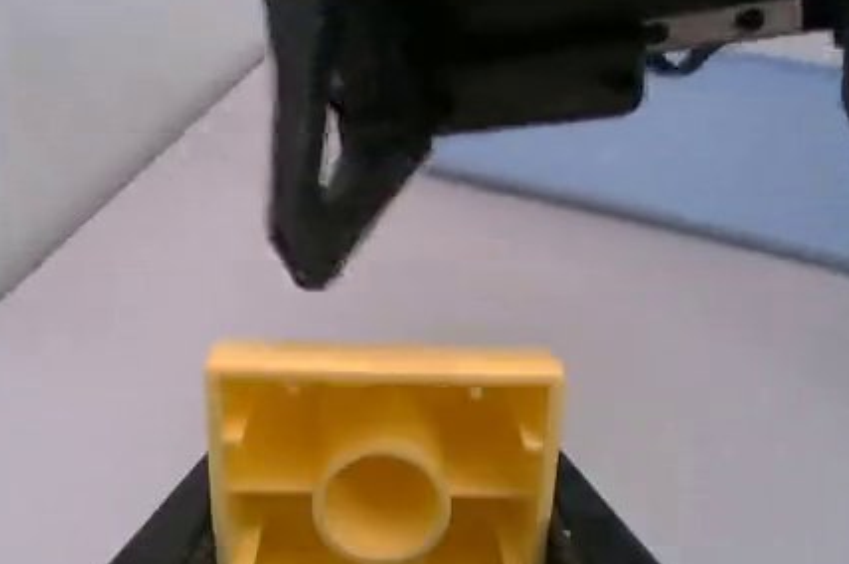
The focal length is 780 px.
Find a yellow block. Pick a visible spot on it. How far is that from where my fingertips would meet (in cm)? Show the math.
Where the fingertips would meet: at (381, 485), depth ≈ 9.5 cm
Yellow block: at (384, 473), depth ≈ 7.1 cm
Forward = object depth - fingertip depth = 7.1 - 9.5 = -2.4 cm
Right of the fingertips ≈ 0.0 cm
Down from the fingertips ≈ -1.0 cm
Total distance = √(forward² + right² + down²) = √((-2.4)² + 0.0² + (-1.0)²) = 2.6 cm
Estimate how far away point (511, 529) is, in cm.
7.3
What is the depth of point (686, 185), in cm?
57.0
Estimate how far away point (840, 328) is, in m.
0.467
